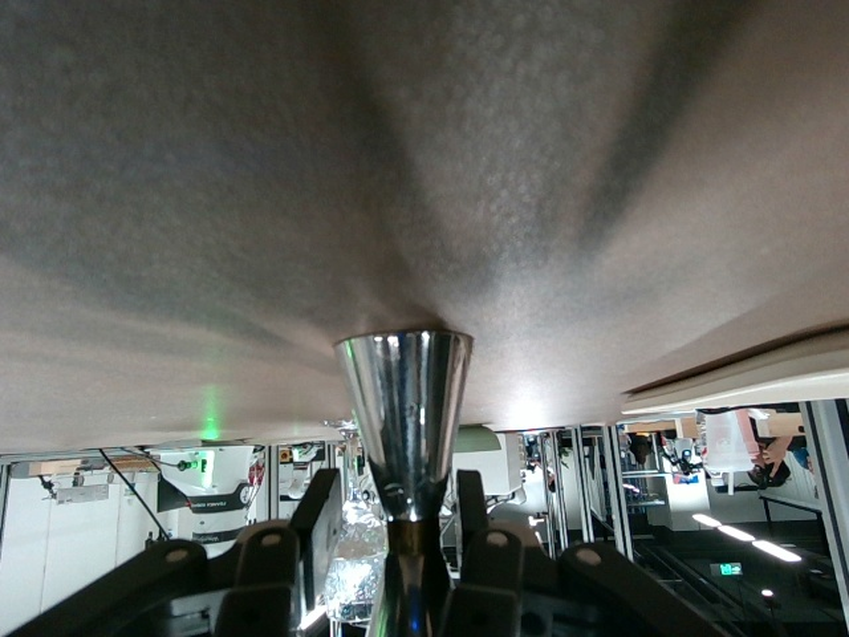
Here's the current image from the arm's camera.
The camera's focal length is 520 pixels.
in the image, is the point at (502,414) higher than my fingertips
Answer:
yes
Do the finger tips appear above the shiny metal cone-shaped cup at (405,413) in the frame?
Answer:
no
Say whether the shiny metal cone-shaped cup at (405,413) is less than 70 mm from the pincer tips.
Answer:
yes
